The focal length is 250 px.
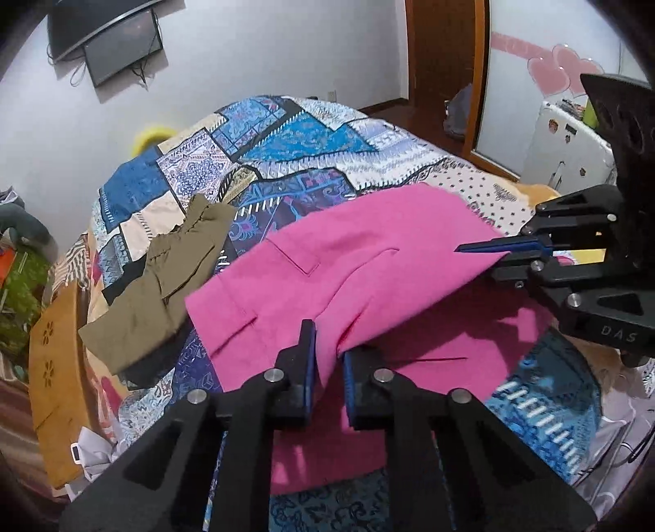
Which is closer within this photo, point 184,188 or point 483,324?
point 483,324

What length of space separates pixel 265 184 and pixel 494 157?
143.1 centimetres

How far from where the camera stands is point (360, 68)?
5.160ft

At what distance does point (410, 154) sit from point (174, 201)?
0.55 meters

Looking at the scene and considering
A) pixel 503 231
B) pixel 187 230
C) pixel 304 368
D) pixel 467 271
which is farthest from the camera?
pixel 187 230

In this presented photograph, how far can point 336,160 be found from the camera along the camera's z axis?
41.2 cm

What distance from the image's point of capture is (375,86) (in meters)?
1.79

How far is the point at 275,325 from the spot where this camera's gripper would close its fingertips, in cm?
4.8

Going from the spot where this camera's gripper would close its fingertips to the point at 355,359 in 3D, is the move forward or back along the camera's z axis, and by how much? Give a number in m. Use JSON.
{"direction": "back", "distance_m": 0.041}

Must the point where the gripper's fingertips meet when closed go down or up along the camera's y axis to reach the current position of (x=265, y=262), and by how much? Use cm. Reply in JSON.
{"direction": "up", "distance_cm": 3.6}

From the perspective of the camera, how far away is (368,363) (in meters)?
0.09

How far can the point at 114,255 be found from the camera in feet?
1.32

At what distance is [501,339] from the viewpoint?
0.14 meters

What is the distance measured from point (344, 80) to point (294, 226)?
196.4 centimetres

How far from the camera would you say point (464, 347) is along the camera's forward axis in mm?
139

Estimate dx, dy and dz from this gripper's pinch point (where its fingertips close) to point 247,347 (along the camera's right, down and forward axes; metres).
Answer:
(-0.054, 0.021, 0.025)

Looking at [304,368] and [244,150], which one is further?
[244,150]

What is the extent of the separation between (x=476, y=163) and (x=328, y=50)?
4.199 feet

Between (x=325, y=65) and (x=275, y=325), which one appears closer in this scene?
(x=275, y=325)

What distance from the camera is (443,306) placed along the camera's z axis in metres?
0.15

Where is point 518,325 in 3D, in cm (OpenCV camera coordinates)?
(13.5, 4.3, 13.8)

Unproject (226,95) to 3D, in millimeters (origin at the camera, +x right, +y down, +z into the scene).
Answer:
(-608, -1000, 1153)

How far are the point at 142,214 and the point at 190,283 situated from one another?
0.34m

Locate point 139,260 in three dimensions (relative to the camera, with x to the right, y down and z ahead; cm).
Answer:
(-38.6, -0.8, 40.8)

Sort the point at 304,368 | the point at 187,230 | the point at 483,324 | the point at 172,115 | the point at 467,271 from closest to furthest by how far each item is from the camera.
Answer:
the point at 304,368
the point at 467,271
the point at 483,324
the point at 187,230
the point at 172,115

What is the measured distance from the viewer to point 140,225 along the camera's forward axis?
46.7 cm

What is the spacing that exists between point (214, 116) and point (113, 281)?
0.54m
